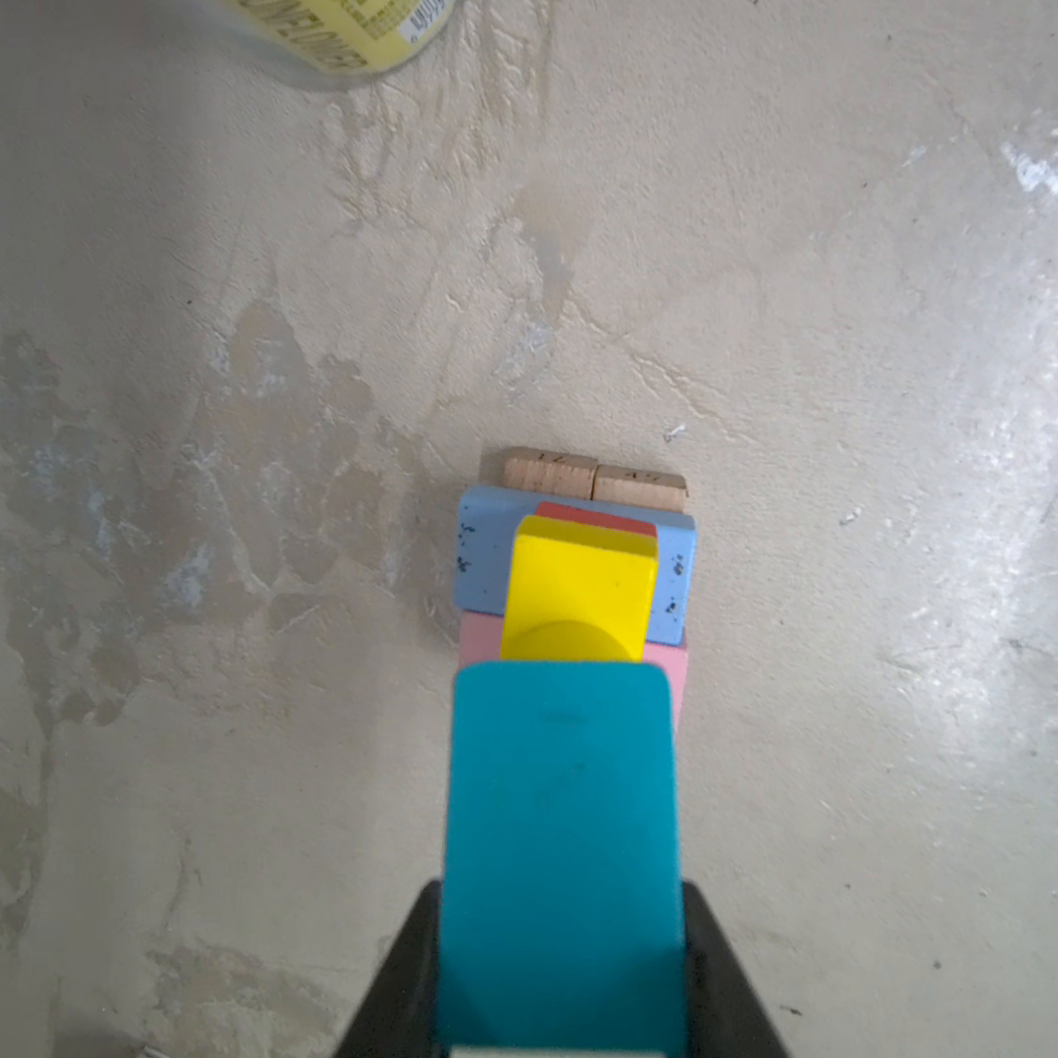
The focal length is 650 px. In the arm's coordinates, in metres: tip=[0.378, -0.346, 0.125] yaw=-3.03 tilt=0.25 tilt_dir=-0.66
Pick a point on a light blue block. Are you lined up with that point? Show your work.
Light blue block: pixel (561, 873)
Going straight down, the gripper lands at: (555, 864)
Gap right in the image ≈ 0.003 m
Gap up in the image ≈ 0.011 m
Image right, in the arm's axes = (cos(yaw), sin(yaw)) = (cos(-3.03), sin(-3.03)) = (-0.994, -0.111)
Image up, in the arm's axes = (-sin(yaw), cos(yaw)) = (0.111, -0.994)
Move = gap right * image right + gap up * image up = 0.003 * (-0.994, -0.111) + 0.011 * (0.111, -0.994) = (-0.002, -0.011) m
Target = tip + move = (0.378, -0.346) + (-0.002, -0.011) = (0.376, -0.357) m
Length of the move = sqrt((-0.002)^2 + (-0.011)^2) = 0.011 m
Lined up (within 0.02 m)? 0.011 < 0.02, so yes
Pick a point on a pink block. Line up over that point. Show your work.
Pink block: pixel (476, 624)
Going straight down, the gripper lands at: (555, 864)
Gap right in the image ≈ -0.035 m
Gap up in the image ≈ -0.006 m, ignoring height (the point only appears above the landing spot because of the viewpoint)
Image right, in the arm's axes = (cos(yaw), sin(yaw)) = (cos(-3.03), sin(-3.03)) = (-0.994, -0.111)
Image up, in the arm's axes = (-sin(yaw), cos(yaw)) = (0.111, -0.994)
Move = gap right * image right + gap up * image up = -0.035 * (-0.994, -0.111) + (-0.006) * (0.111, -0.994) = (0.034, 0.010) m
Target = tip + move = (0.378, -0.346) + (0.034, 0.010) = (0.412, -0.336) m
Length of the move = sqrt(0.034^2 + 0.010^2) = 0.035 m
Lined up before moving (within 0.02 m)? 0.035 >= 0.02, so no
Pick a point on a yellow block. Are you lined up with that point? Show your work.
Yellow block: pixel (581, 585)
Going straight down, the gripper lands at: (555, 864)
Gap right in the image ≈ -0.003 m
Gap up in the image ≈ 0.019 m
Image right, in the arm's axes = (cos(yaw), sin(yaw)) = (cos(-3.03), sin(-3.03)) = (-0.994, -0.111)
Image up, in the arm's axes = (-sin(yaw), cos(yaw)) = (0.111, -0.994)
Move = gap right * image right + gap up * image up = -0.003 * (-0.994, -0.111) + 0.019 * (0.111, -0.994) = (0.005, -0.019) m
Target = tip + move = (0.378, -0.346) + (0.005, -0.019) = (0.383, -0.365) m
Length of the move = sqrt(0.005^2 + (-0.019)^2) = 0.01965 m
Lined up (within 0.02 m)? 0.01965 < 0.02, so yes
